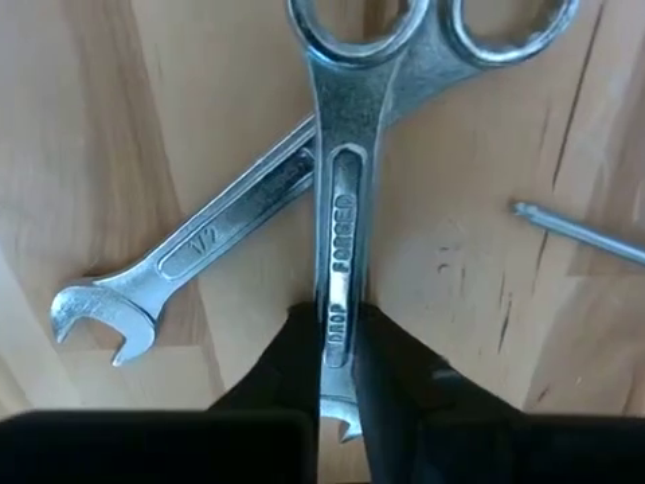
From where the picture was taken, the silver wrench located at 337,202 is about 8.2 centimeters away.
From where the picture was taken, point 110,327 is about 9.7 centimeters away.
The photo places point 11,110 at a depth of 7.2 centimeters.
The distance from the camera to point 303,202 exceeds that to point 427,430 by 2.7 centimeters.
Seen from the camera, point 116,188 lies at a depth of 8.1 centimeters.
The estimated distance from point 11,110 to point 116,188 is 2.1 centimeters.
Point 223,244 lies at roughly 8.7 centimeters from the camera.
